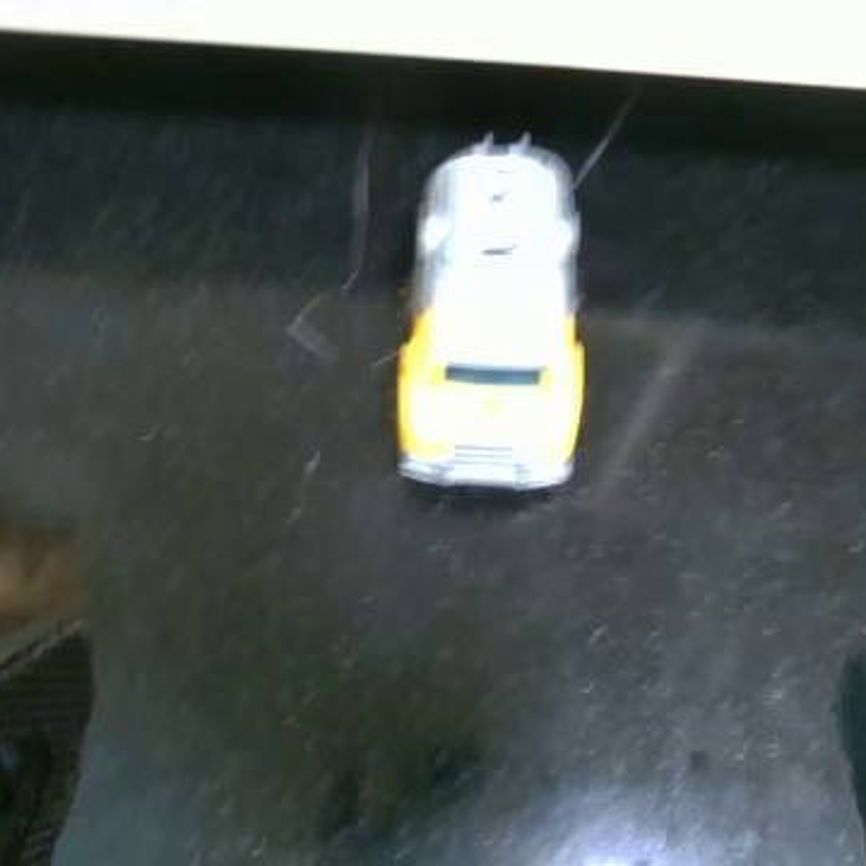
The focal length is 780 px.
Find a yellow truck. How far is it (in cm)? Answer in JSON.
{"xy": [491, 325], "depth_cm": 23.6}
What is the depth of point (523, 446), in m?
0.25
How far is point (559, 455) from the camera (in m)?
0.26
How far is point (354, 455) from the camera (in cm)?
29.4
